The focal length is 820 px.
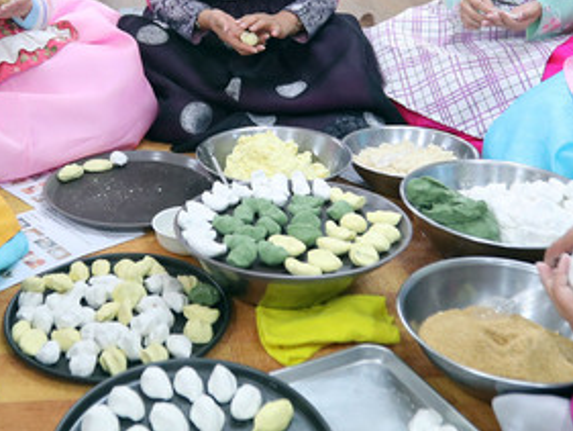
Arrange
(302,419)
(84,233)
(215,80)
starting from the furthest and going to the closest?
(215,80) > (84,233) > (302,419)

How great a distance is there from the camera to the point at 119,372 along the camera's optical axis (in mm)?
1285

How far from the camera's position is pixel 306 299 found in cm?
147

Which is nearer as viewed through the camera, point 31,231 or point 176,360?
point 176,360

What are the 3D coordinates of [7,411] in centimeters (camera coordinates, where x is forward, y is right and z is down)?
(129, -44, 31)

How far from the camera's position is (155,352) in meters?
1.34

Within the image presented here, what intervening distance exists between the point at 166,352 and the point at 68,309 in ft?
0.71

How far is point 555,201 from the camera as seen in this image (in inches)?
67.0

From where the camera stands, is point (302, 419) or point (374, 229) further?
point (374, 229)

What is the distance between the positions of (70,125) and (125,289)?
0.80 m

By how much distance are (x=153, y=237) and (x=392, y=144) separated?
0.72m

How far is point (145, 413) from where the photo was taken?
1.16m

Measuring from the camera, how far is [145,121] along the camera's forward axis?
91.2 inches

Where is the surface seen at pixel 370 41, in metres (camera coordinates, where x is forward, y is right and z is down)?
(2.55, 0.26, -0.55)

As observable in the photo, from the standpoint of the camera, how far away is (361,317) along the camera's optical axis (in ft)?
4.86

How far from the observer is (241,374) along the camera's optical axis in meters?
1.22

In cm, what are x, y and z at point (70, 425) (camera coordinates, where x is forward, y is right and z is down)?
(110, -29, 28)

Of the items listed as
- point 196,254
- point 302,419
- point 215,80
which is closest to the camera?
point 302,419

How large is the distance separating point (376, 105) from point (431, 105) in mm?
164

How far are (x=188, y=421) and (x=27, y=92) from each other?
4.28 ft

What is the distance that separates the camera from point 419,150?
2.09 m

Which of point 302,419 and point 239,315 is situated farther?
point 239,315

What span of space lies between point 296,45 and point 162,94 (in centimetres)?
42
